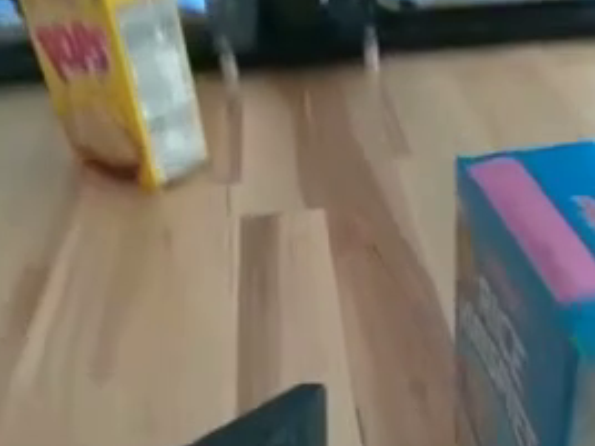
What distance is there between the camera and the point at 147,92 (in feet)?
1.341

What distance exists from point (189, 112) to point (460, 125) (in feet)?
0.549

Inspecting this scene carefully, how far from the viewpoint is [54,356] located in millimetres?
320

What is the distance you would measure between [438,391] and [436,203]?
0.460 ft

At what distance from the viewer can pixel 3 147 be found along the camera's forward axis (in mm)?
502

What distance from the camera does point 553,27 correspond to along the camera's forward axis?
1.900 feet

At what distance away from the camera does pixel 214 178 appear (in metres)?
0.437

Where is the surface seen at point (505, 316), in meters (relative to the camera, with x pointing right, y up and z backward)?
(0.045, -0.020, -0.150)

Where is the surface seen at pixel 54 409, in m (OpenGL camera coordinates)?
(-0.090, -0.071, -0.293)

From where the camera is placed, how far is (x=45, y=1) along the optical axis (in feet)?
1.344

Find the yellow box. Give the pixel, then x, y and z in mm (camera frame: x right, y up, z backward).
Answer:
(123, 47), at (-83, 86, -392)

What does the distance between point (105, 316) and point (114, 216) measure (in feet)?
0.286

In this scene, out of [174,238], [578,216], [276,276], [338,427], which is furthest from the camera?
[174,238]

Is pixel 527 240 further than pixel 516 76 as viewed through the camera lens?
No

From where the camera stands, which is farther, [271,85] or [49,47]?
[271,85]

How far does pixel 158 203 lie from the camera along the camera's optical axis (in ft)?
1.381

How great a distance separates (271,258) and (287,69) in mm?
254

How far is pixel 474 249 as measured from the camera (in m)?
0.167
